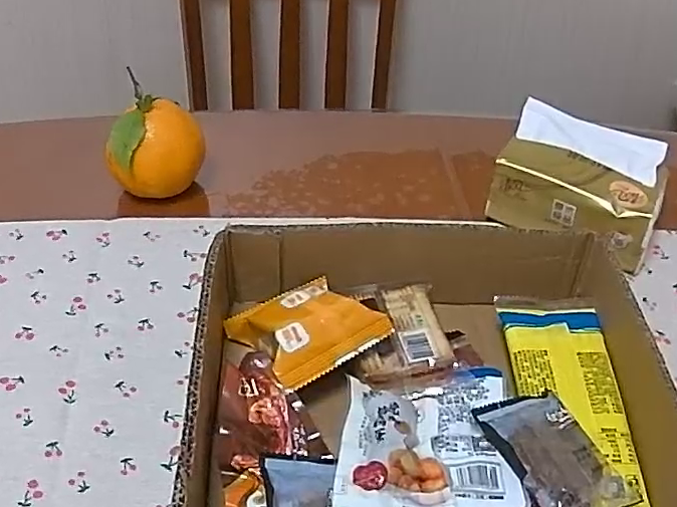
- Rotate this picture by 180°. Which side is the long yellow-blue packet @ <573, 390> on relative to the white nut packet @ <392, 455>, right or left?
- left
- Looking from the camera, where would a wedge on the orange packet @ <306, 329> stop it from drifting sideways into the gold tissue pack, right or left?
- right
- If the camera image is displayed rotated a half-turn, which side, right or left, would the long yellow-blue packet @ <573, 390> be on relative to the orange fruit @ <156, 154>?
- left
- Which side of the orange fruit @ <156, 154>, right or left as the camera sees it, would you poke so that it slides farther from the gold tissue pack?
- right
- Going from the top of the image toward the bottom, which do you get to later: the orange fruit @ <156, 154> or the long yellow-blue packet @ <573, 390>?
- the long yellow-blue packet
